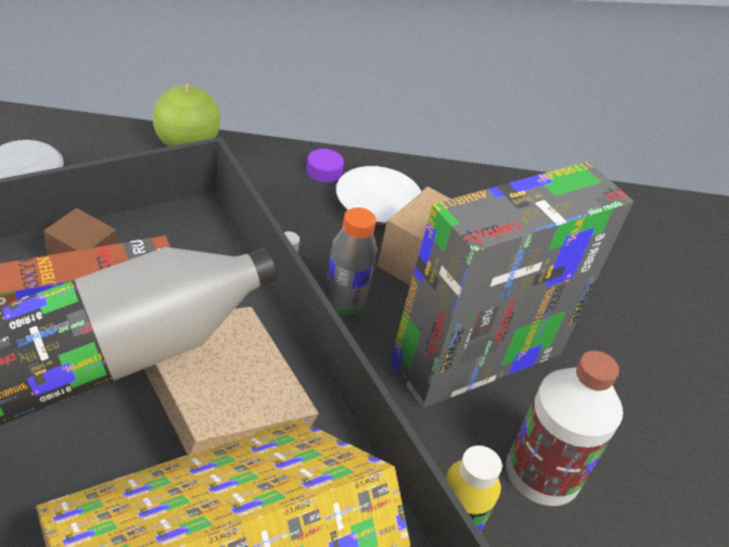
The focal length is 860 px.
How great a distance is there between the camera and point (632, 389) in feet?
2.896

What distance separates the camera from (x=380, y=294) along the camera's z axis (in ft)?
3.033

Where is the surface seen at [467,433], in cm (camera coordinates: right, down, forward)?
(9.5, 14.9, 81.1)

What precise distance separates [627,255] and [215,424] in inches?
22.25

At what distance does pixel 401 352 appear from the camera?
2.722ft

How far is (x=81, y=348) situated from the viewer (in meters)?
0.648

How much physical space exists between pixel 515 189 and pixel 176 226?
1.294ft

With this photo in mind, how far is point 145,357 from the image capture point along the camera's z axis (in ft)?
2.222

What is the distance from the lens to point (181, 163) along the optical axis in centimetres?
94.8

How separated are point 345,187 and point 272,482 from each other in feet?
1.627

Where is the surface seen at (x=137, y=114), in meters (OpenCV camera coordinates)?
(-0.676, -0.473, 2.533)

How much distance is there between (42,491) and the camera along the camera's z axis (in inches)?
27.45

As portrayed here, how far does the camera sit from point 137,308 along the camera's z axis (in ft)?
2.169

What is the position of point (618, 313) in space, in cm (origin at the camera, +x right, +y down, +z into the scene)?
(27.7, 4.3, 96.0)

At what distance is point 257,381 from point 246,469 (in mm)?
129

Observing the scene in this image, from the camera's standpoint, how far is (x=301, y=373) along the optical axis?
827 millimetres
